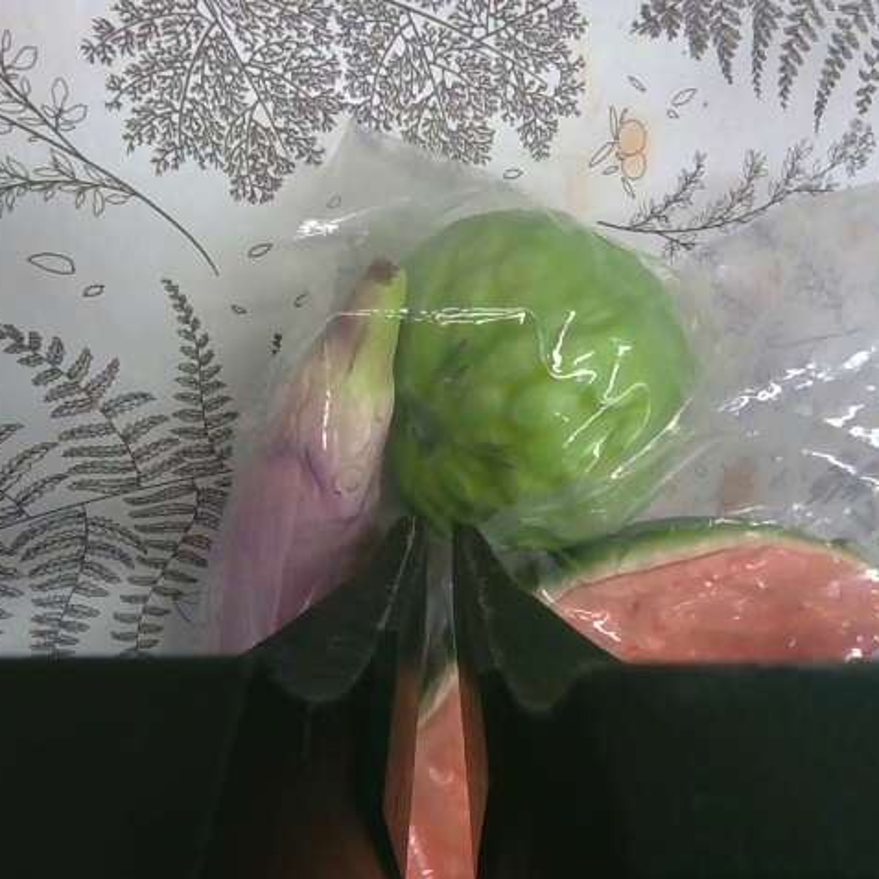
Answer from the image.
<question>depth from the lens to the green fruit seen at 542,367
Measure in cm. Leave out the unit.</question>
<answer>13.3</answer>
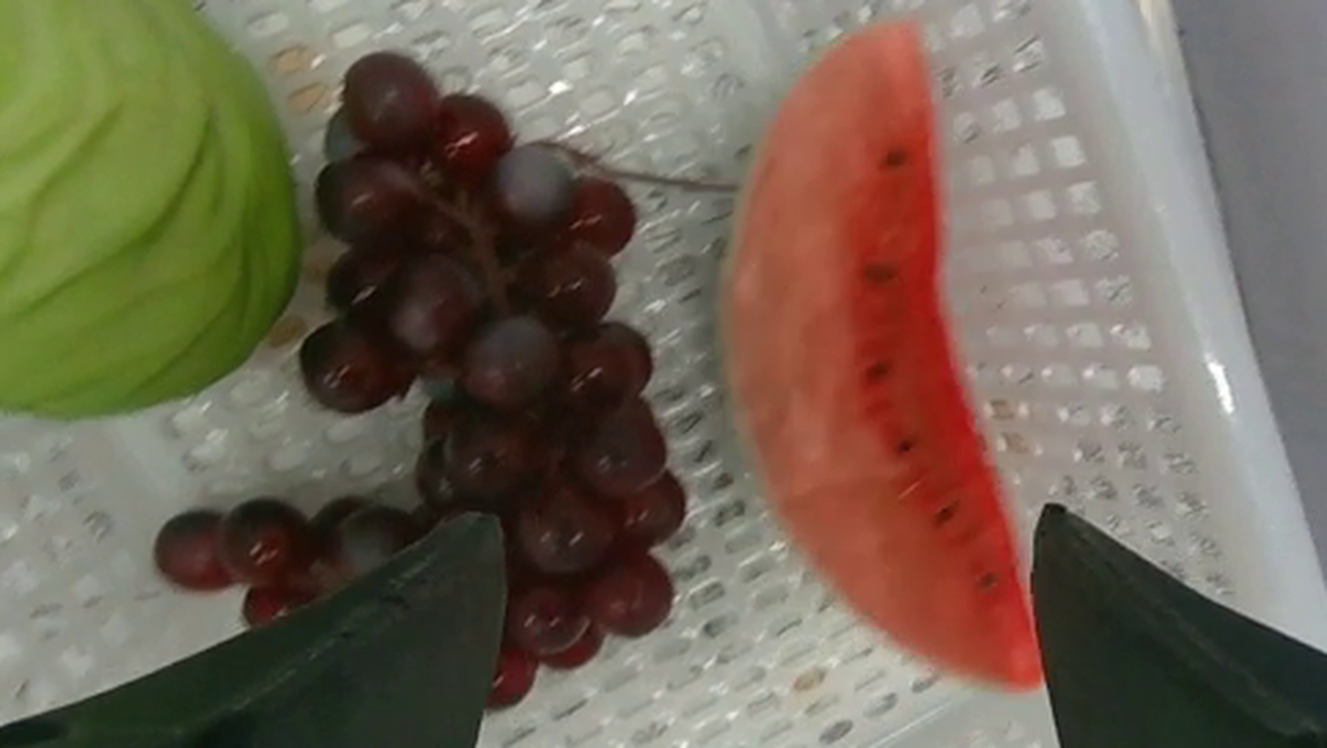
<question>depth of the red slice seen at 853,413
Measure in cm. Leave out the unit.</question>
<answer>24.2</answer>
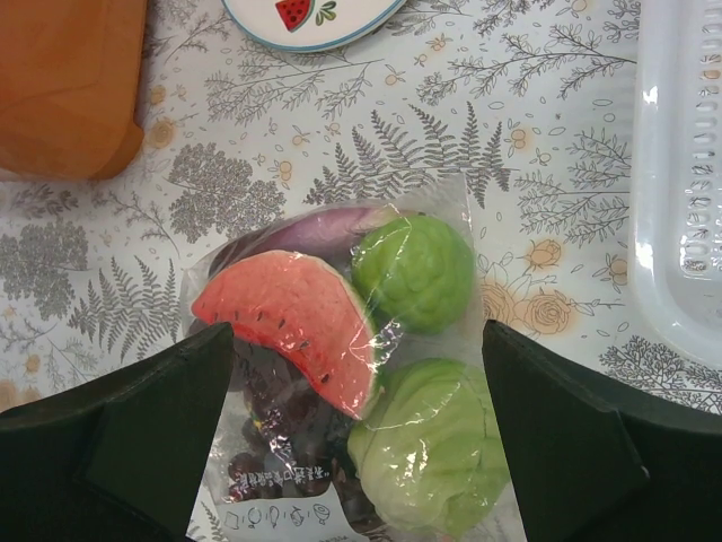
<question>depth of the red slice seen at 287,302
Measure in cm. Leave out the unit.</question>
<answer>27.0</answer>
